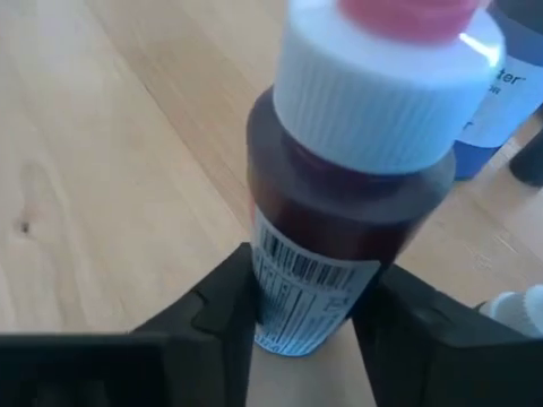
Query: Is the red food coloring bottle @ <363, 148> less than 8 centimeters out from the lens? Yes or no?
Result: yes
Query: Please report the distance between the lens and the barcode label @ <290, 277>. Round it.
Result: 7 centimeters
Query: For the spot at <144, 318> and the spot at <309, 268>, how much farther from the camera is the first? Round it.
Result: 5 centimeters
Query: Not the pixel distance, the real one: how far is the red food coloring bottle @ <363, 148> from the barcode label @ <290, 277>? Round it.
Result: 3 centimeters
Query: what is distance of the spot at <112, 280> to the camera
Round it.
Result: 12 centimeters
